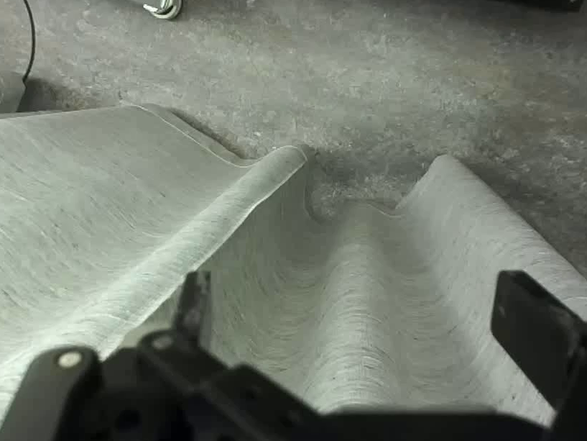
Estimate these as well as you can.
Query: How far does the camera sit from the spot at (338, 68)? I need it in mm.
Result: Close to 1431mm.
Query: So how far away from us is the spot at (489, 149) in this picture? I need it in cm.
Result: 140cm or so.
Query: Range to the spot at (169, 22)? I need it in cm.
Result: That's 149cm.
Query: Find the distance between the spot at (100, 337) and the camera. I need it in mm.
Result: 338mm from the camera.
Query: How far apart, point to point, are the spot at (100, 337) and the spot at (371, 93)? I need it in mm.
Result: ~1211mm
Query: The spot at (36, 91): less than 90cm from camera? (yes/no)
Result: No.
